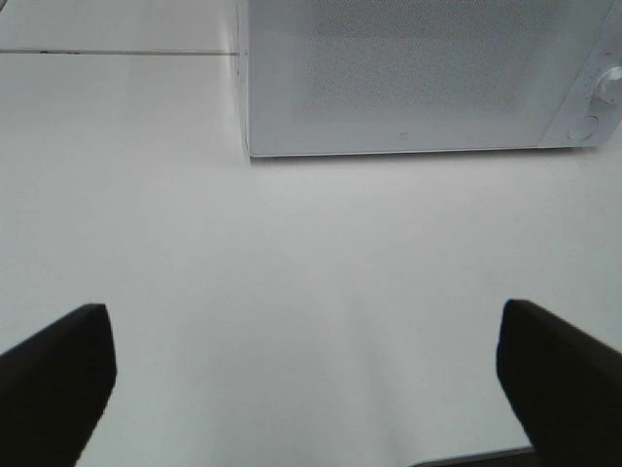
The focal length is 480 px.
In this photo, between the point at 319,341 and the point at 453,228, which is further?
the point at 453,228

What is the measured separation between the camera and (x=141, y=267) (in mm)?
435

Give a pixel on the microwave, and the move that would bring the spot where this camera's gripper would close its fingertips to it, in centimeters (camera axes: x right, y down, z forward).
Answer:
(428, 79), offset (11.8, -16.4, 35.8)

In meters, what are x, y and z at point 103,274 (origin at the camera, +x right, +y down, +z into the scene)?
(-0.182, 0.055, 0.427)

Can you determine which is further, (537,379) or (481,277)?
(481,277)

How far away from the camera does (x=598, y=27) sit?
46.6 centimetres

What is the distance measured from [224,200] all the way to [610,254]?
39.3cm

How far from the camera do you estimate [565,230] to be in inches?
19.78

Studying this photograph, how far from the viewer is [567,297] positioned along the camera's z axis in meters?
0.446

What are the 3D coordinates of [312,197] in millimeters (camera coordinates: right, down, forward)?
(3, -15, 507)

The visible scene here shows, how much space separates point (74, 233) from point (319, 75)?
0.275 metres

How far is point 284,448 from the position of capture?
34.2 centimetres

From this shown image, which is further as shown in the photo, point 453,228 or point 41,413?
point 453,228

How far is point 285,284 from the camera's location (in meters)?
0.433

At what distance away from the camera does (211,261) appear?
44.4 cm

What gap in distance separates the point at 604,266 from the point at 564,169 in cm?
13.8

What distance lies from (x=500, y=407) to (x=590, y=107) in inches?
14.01

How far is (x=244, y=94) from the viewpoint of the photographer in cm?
48.9
